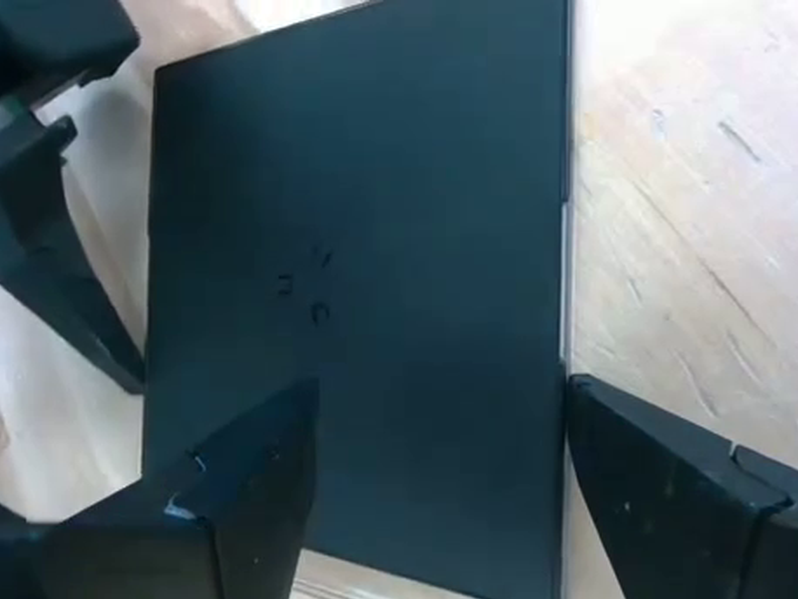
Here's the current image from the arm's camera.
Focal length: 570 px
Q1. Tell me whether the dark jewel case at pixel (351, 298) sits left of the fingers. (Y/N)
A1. Y

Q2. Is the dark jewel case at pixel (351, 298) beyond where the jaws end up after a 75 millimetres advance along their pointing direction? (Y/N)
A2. N

